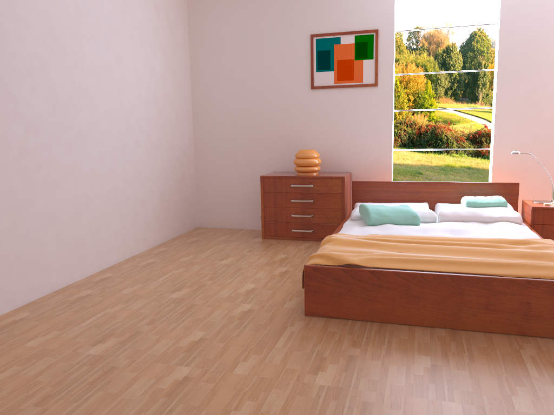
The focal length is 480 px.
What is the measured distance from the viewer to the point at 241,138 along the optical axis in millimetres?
5016

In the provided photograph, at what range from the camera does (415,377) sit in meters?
2.04

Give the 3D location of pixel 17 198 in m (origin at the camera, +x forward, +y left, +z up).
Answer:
(2.93, 1.58, 0.06)

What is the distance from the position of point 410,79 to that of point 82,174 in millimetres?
4551

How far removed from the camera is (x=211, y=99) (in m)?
5.04

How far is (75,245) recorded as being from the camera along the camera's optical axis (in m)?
3.44

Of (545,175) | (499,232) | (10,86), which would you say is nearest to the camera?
(10,86)

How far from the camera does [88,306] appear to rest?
9.70 ft

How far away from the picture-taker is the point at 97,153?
11.9ft

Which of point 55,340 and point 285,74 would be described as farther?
point 285,74

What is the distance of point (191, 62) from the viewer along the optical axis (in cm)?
504

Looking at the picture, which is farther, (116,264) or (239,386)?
(116,264)

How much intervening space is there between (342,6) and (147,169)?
2.38 meters

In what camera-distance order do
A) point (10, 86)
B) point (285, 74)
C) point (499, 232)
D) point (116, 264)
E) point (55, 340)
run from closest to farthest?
point (55, 340), point (10, 86), point (499, 232), point (116, 264), point (285, 74)

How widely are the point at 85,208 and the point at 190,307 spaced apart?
4.07ft

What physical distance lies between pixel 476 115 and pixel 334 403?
211 inches

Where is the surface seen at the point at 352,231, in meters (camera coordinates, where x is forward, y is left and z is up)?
(3.45, -0.54, -0.17)

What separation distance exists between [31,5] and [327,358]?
2.75m

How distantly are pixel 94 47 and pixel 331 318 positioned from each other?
2.62 meters

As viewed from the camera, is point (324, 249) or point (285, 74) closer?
point (324, 249)

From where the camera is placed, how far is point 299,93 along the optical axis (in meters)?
4.77

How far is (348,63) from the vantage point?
4589mm

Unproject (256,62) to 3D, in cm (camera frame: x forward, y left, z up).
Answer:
(484, 20, 147)
